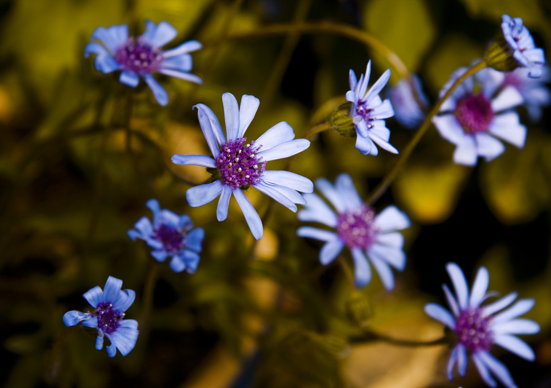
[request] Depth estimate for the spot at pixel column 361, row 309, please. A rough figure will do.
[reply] Around 15 centimetres.
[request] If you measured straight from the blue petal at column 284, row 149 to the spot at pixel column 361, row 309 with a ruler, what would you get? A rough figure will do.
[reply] Straight line: 5 centimetres.
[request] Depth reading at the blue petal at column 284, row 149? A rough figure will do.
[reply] I'd say 13 centimetres.
